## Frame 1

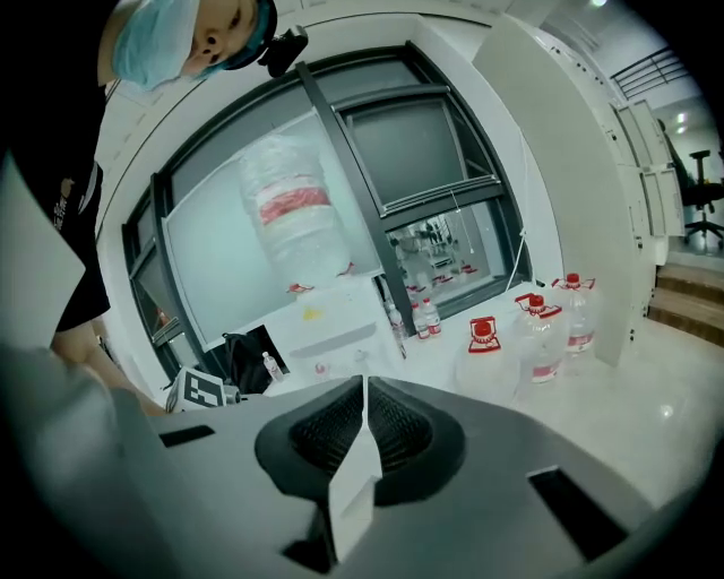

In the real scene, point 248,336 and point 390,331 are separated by 110.9 cm, point to point.
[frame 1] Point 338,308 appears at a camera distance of 40.4 cm.
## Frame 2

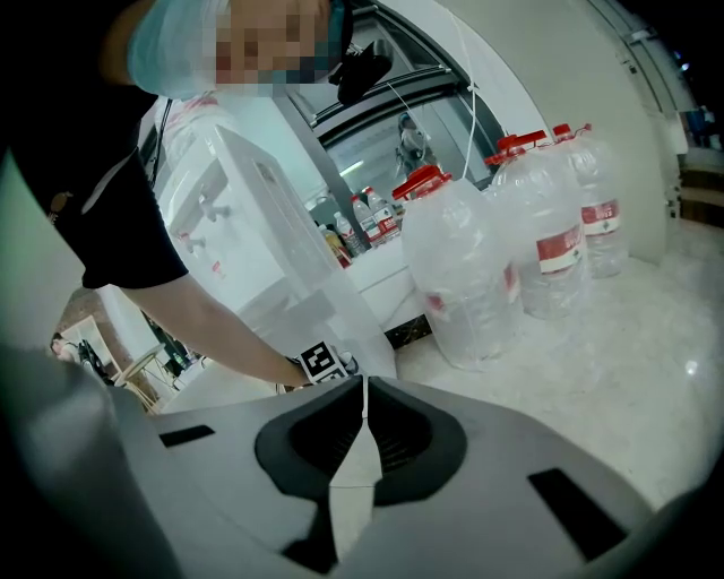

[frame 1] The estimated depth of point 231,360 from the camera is 92.0 cm.
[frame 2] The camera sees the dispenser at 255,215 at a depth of 27.0 cm.
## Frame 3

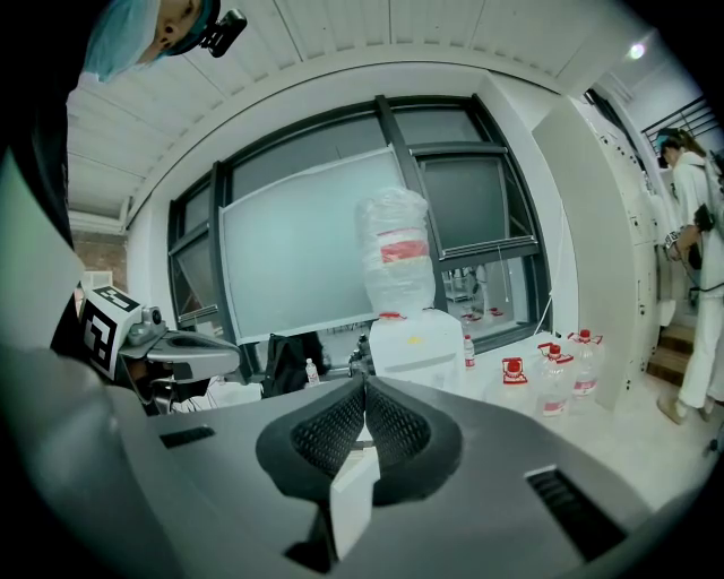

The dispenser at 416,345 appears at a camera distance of 53.4 cm.
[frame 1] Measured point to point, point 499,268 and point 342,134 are 160.2 cm apart.
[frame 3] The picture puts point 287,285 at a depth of 131.8 cm.
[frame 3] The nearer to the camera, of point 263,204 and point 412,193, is point 412,193.
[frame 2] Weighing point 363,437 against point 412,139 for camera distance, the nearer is point 363,437.
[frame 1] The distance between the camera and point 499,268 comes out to 128.0 cm.
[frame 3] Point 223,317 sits 129.3 cm from the camera.
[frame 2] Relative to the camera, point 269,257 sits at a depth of 31.1 cm.
